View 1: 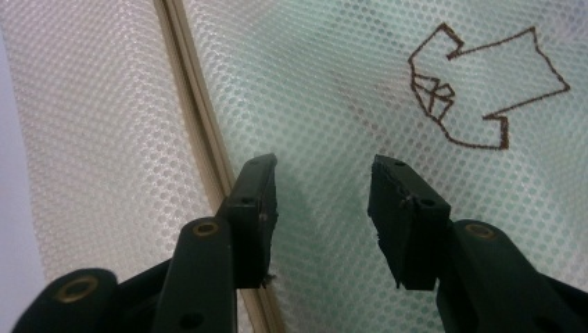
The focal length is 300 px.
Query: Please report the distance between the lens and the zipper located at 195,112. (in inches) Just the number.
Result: 5.2
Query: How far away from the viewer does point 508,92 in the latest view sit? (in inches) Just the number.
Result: 5.2
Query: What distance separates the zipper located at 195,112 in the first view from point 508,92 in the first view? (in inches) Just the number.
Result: 5.4
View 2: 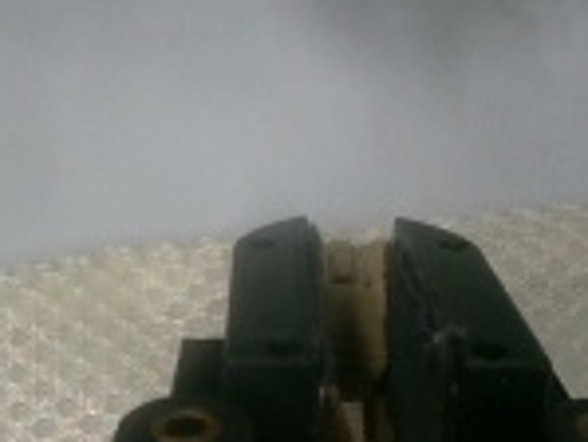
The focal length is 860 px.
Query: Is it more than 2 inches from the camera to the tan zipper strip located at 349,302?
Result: yep
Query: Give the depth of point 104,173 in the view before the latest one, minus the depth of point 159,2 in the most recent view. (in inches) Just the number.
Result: -0.8
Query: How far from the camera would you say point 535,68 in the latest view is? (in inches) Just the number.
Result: 5.8
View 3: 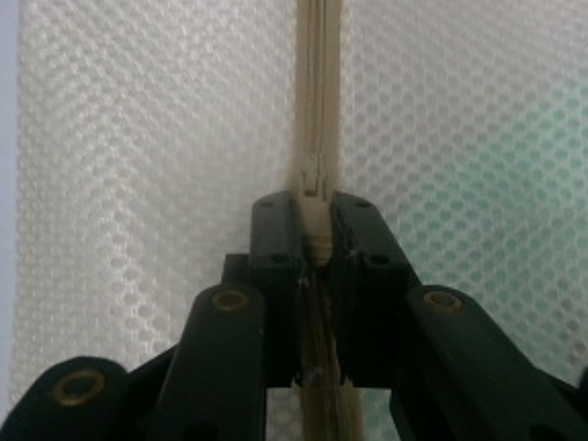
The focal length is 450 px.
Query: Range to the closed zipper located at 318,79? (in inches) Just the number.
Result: 4.0
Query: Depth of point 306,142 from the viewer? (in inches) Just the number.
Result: 3.9
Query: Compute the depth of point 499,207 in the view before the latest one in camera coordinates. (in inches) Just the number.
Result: 5.5
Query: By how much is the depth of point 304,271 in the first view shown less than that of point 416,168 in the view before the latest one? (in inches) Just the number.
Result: 1.6
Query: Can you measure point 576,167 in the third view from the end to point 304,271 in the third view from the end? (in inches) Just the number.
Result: 4.9
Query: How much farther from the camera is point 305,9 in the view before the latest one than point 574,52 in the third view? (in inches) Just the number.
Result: 1.0
